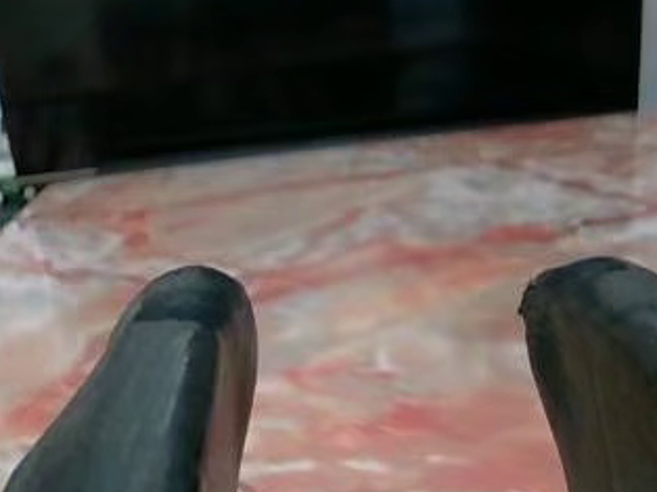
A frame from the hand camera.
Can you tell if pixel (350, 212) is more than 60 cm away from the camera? Yes
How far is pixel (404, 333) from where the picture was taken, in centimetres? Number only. 49.3
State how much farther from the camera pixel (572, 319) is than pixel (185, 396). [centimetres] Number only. 2.2
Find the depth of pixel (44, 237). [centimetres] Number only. 76.5
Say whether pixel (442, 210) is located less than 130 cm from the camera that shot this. Yes
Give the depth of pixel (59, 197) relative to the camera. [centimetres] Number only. 90.1
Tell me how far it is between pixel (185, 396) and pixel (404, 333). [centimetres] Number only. 43.3
